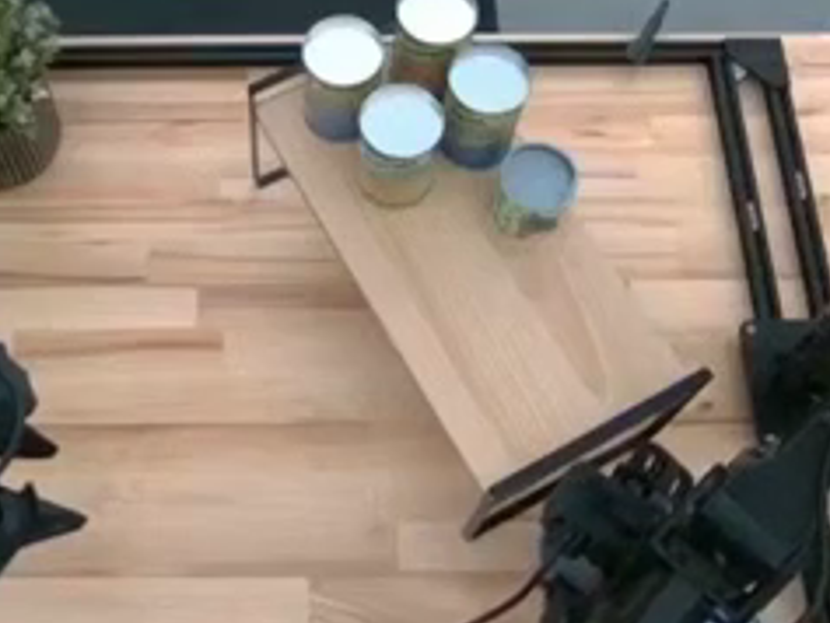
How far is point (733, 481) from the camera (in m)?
0.716
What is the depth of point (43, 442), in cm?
86.3
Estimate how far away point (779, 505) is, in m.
0.704
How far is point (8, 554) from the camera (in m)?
0.723
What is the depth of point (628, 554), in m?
0.818
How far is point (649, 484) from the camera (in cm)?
89.5
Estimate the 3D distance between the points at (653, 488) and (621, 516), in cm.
7.0
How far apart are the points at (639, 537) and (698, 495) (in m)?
0.103
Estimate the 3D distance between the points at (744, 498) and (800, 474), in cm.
3.8
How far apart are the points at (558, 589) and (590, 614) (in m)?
0.028
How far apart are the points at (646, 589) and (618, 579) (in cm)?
10.5
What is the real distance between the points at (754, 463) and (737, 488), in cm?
2.0
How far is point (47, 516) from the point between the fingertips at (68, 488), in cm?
7.3
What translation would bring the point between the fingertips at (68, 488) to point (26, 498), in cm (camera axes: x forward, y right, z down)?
-10.7, -0.5, -1.9
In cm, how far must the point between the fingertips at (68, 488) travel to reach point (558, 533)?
36.8
